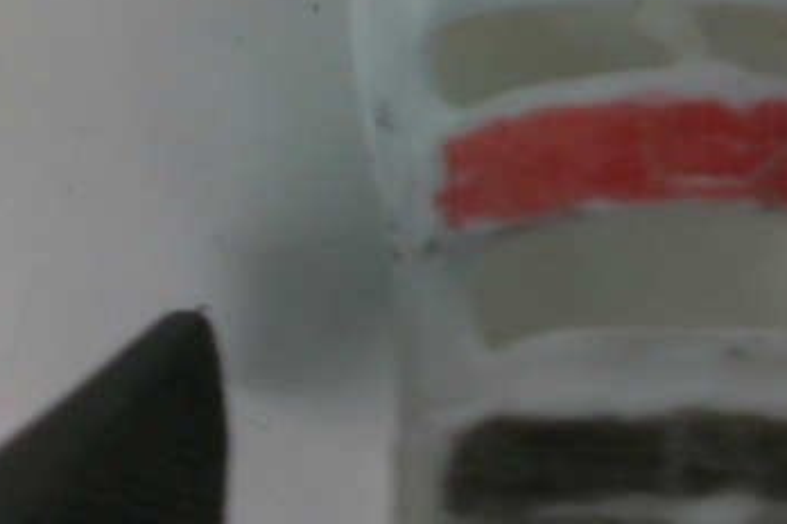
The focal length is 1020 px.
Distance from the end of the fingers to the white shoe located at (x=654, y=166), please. 4.2cm.
